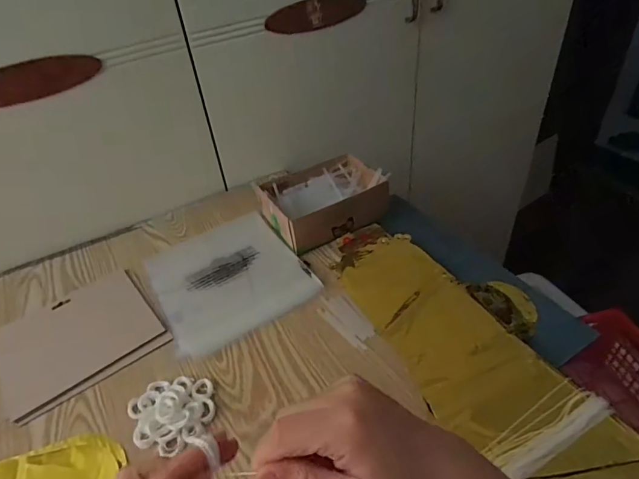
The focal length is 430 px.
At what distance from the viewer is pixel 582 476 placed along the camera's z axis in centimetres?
41.7

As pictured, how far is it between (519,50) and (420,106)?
9.18 inches

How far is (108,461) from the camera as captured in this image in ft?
1.490

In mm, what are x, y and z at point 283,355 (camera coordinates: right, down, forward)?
(-46, 146, 544)

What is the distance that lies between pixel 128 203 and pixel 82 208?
74 mm

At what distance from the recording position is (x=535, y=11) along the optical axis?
0.787 metres

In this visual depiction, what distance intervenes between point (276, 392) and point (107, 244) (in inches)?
17.48

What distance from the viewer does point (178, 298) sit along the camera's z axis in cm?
63.3

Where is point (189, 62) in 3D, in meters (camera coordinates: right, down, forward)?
(-0.213, -0.290, 0.701)

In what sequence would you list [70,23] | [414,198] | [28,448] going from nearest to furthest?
1. [28,448]
2. [70,23]
3. [414,198]

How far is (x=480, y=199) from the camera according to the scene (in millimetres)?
1057

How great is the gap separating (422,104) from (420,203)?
0.263m

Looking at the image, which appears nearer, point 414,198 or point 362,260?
point 362,260

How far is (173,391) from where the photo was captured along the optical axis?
1.613 feet

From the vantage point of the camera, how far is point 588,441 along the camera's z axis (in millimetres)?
438

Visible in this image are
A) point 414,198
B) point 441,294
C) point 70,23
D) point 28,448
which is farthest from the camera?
point 414,198

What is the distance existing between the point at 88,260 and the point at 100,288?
0.285ft

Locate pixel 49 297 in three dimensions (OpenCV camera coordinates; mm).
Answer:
(-416, 89, 655)

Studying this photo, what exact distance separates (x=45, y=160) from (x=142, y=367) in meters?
0.388

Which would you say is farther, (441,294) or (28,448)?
(441,294)

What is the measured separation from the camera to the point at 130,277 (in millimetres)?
673

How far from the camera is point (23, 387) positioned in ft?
1.744

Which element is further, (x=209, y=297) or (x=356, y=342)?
(x=209, y=297)
